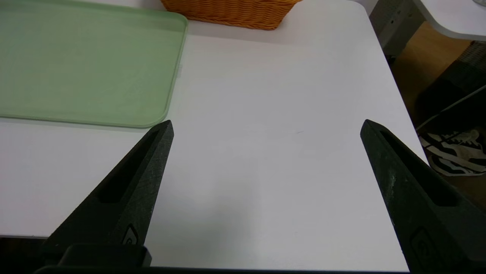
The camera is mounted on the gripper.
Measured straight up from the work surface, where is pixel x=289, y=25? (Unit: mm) 0
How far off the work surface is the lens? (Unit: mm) 299
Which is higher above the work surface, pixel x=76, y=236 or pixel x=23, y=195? pixel x=76, y=236
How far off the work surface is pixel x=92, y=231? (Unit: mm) 229
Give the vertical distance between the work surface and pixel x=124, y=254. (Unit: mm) 235
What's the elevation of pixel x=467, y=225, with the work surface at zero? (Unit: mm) 239
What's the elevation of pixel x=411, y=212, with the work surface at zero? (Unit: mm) 227
